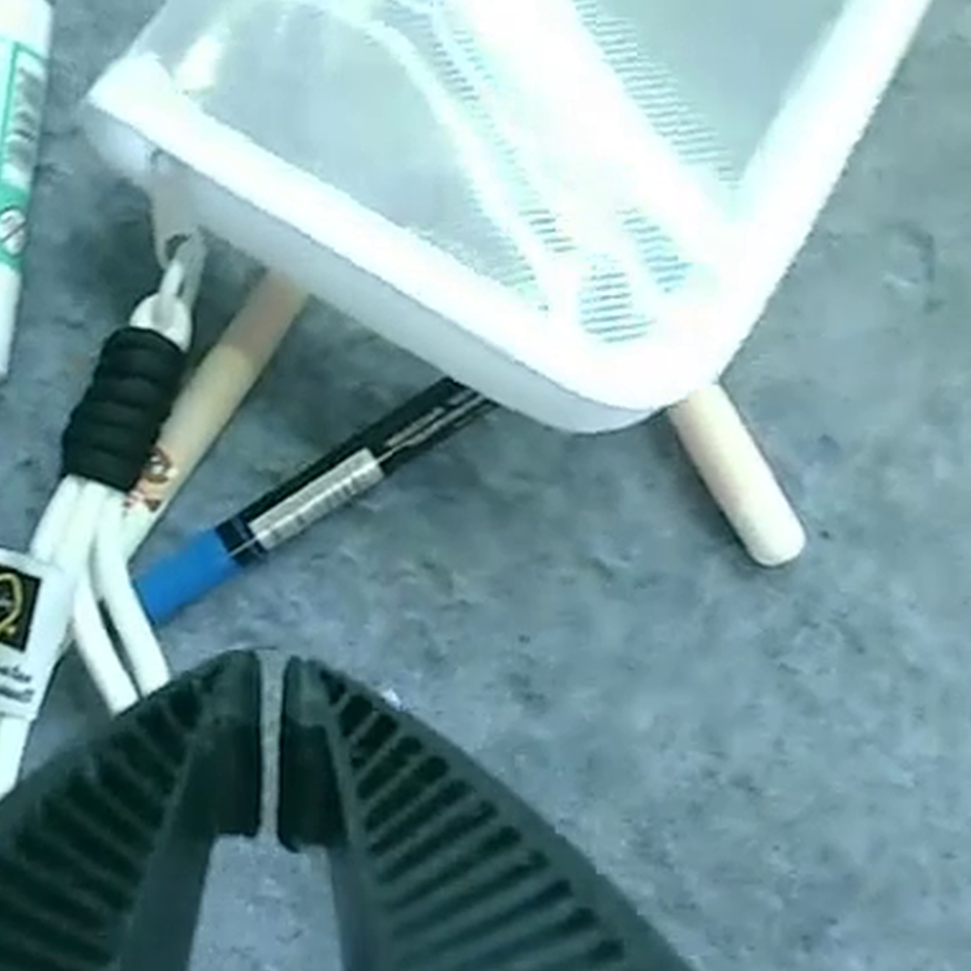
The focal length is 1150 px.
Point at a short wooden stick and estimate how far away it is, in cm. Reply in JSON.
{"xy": [737, 475], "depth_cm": 23.2}
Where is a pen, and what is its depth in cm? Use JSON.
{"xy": [317, 495], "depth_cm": 22.7}
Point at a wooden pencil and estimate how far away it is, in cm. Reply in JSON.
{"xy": [230, 388], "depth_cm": 23.3}
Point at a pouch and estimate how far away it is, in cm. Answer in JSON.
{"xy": [592, 85], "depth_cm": 22.6}
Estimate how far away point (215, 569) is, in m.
0.228
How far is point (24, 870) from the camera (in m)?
0.092
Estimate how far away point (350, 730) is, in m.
0.116
